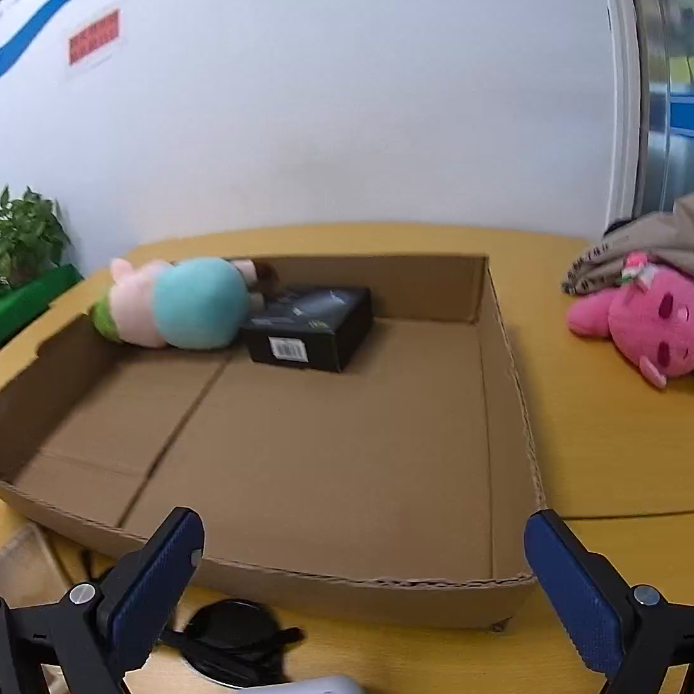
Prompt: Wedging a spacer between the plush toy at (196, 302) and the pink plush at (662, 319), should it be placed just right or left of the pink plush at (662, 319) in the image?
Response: Left.

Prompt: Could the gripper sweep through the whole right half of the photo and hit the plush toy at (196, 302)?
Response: No.

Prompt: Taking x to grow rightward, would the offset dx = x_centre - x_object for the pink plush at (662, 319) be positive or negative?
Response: Negative.

